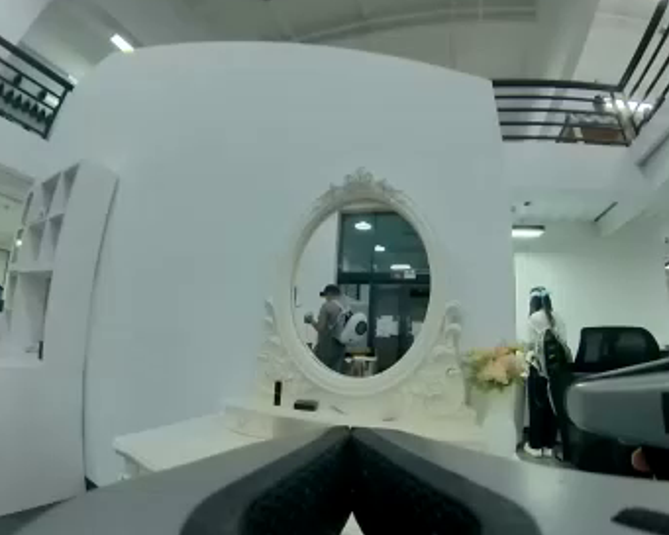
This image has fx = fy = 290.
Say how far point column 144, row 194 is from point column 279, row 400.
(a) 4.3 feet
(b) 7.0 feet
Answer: (a) 4.3 feet
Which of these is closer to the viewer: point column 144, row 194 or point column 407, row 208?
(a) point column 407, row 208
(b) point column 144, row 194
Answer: (a) point column 407, row 208
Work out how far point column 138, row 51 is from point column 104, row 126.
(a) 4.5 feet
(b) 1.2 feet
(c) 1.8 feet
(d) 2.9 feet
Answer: (d) 2.9 feet
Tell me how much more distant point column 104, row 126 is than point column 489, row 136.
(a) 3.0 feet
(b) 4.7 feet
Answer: (a) 3.0 feet
